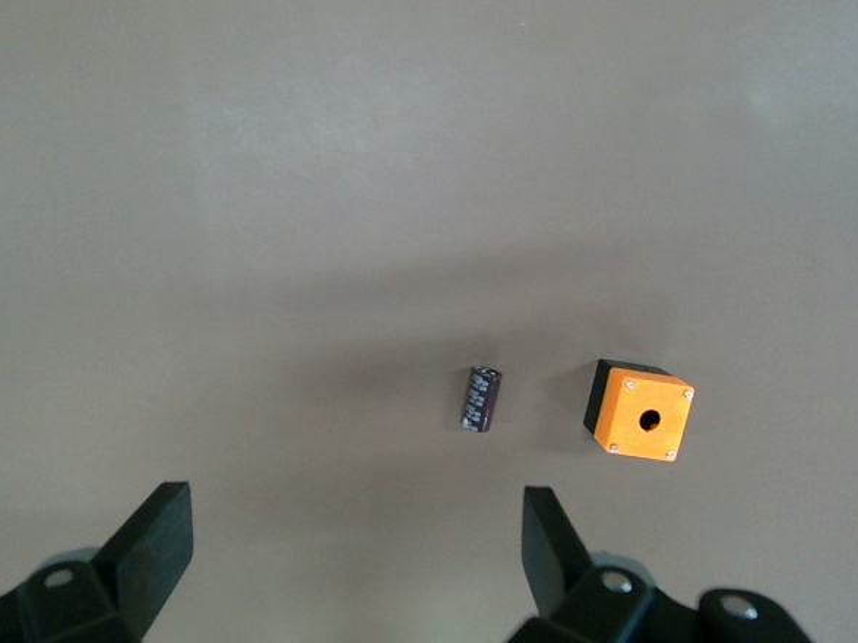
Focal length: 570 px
Q: Approach-axis distance from fingertips to the orange box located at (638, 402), please. Use inches. Roughly is fine. Spell it out.
A: Fourteen inches.
Q: Should you shift left or right to be lined up with the orange box?
A: Right.
